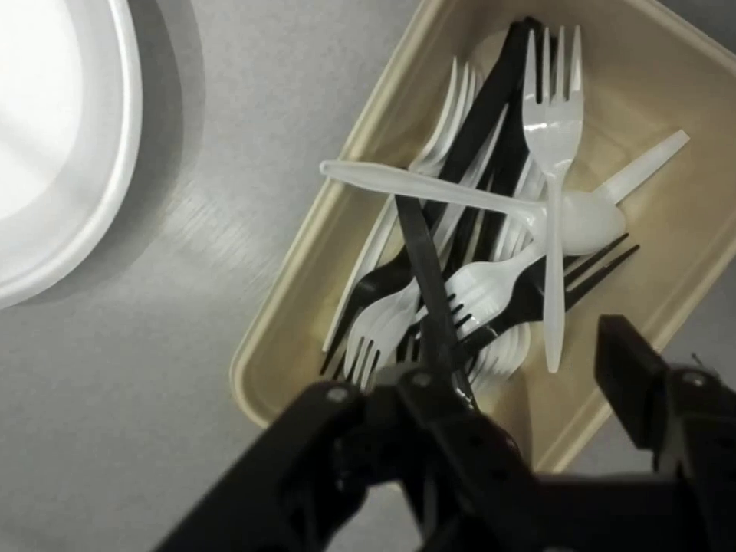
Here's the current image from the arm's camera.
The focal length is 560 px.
(1) From the camera's point of view, which is nearer: the point at (x=721, y=119) or the bare grey table at (x=215, y=361)?
Solution: The point at (x=721, y=119)
(2) Checking: how far is the point at (x=734, y=504) from my camera right now? (in centimetres)
Solution: 7.6 cm
(3) Quick one: the white fork at (x=555, y=145) nearer the lens than the point at (x=430, y=527)? (Y/N)
Solution: N
